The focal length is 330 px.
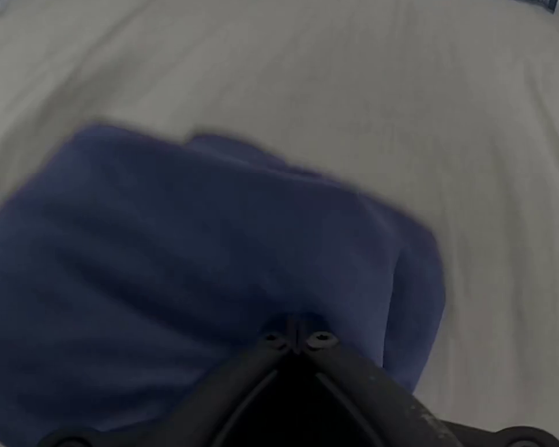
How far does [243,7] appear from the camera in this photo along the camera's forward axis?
15.10 inches

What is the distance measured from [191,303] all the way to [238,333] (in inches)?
0.91

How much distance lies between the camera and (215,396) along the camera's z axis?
0.069 meters

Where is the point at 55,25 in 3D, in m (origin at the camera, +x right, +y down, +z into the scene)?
(-0.381, -0.305, 0.391)

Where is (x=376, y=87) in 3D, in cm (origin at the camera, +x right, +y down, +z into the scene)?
(8.6, -11.9, 26.3)

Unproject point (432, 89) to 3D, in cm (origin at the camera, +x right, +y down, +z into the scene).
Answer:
(14.2, -12.1, 26.3)

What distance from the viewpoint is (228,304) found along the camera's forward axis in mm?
131

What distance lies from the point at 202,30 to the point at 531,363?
1.408 ft

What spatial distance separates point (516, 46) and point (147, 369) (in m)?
0.551

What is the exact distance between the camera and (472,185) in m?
0.196

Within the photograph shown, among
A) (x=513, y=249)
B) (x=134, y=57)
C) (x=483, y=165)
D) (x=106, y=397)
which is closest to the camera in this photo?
(x=106, y=397)

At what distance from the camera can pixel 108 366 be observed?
0.391 ft

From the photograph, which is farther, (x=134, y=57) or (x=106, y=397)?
(x=134, y=57)

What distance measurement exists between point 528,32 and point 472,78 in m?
0.313

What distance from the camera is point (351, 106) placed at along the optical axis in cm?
24.6

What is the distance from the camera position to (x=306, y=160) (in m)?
0.211

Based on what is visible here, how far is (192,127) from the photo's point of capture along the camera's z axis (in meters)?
0.230

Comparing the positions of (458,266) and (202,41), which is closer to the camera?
(458,266)

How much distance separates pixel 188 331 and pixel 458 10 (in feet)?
2.022

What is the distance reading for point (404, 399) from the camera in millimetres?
65

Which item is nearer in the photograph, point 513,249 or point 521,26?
point 513,249

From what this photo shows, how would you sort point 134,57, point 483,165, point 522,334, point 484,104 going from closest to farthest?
point 522,334 → point 483,165 → point 484,104 → point 134,57

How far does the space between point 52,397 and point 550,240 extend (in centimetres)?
28.3
